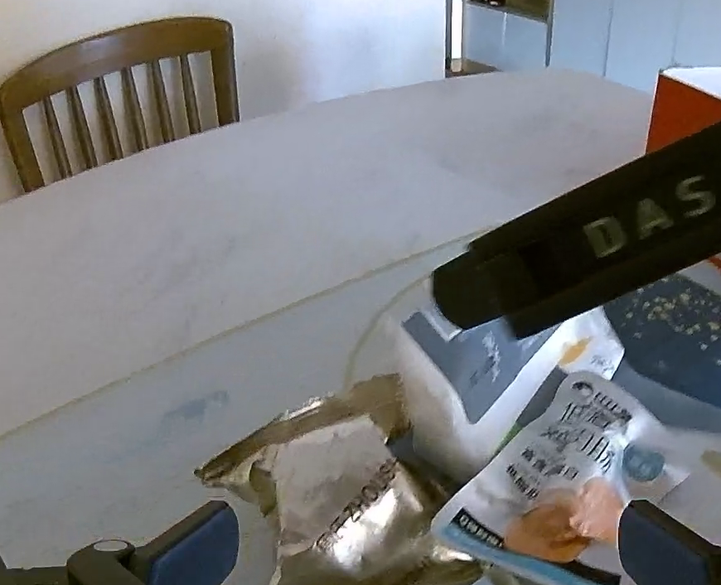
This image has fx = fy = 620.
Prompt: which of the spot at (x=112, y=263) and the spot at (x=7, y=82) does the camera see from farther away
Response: The spot at (x=7, y=82).

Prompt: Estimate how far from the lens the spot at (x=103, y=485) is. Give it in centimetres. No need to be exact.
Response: 26 cm.

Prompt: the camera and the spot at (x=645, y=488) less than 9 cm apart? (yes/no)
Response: No.

